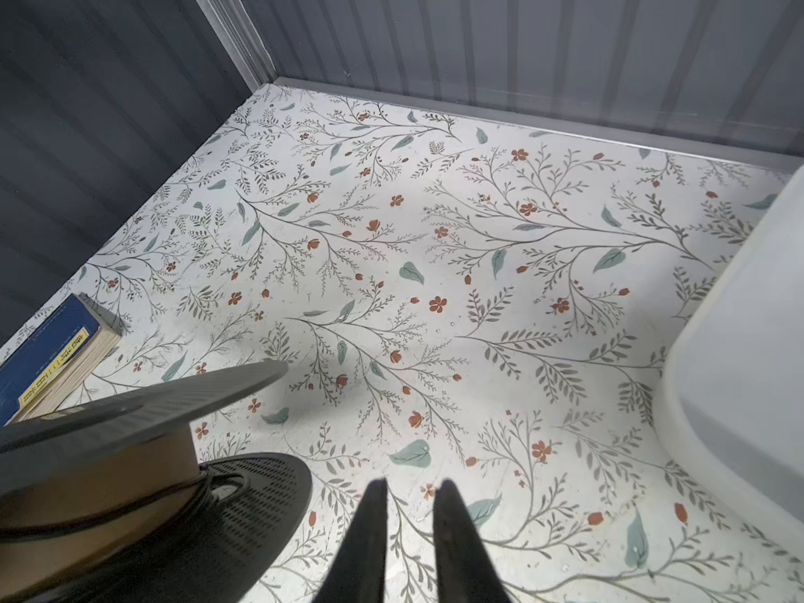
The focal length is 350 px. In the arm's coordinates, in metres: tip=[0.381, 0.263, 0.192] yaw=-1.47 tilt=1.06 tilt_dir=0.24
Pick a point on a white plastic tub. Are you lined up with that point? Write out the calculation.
White plastic tub: at (788, 408)
Spot straight below the gripper: (467, 524)
Error right in the picture: about 0.214 m
Error up in the picture: about 0.057 m
Picture right, in the arm's axes = (cos(yaw), sin(yaw)) = (cos(-1.47), sin(-1.47)) = (0.101, -0.995)
Picture up, in the arm's axes = (-sin(yaw), cos(yaw)) = (0.995, 0.101)
Move = error right * picture right + error up * picture up = 0.214 * (0.101, -0.995) + 0.057 * (0.995, 0.101) = (0.078, -0.207) m
New position = tip + move = (0.381, 0.263) + (0.078, -0.207) = (0.459, 0.056) m
Distance to move = sqrt(0.078^2 + (-0.207)^2) = 0.221 m
Lined up (within 0.02 m)? 0.221 >= 0.02, so no
